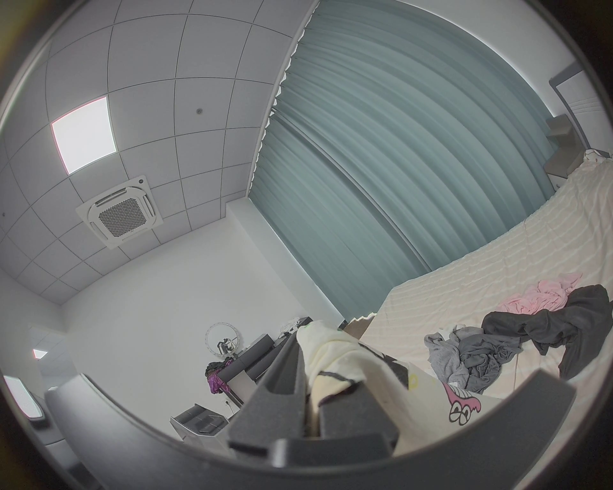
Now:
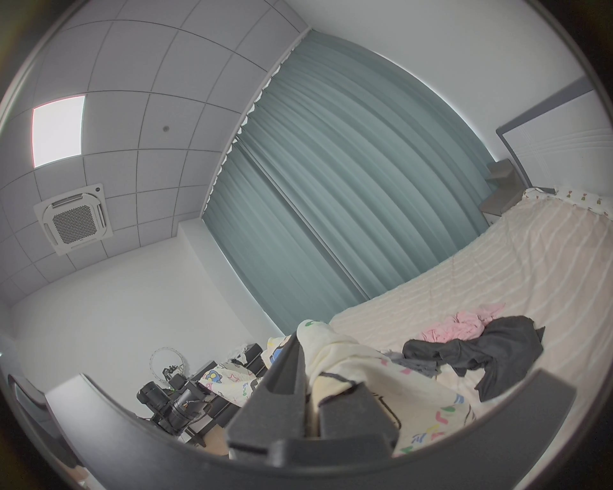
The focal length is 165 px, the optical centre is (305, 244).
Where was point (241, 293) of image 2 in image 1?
[293, 267]
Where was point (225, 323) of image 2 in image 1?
[278, 297]
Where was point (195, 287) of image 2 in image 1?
[247, 263]
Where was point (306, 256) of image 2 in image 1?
[361, 224]
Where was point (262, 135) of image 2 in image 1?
[301, 102]
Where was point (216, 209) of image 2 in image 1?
[262, 186]
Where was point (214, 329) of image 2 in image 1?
[267, 303]
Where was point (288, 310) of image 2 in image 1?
[341, 285]
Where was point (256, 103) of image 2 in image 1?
[287, 71]
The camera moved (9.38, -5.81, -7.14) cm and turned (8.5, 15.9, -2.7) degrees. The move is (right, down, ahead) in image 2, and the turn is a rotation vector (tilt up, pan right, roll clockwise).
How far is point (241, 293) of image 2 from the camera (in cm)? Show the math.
In image 1: (293, 267)
Lens distortion: small
Without the rotation = (293, 267) rotated by (-8.5, -15.9, 2.7) degrees = (242, 293)
Parallax in x = 242 − 241 = 1 px, too small to triangulate
Estimated depth ≈ 249.2 cm
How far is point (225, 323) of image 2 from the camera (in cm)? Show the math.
In image 1: (278, 297)
Lens distortion: too large to triangulate
Estimated depth ≈ 230.6 cm
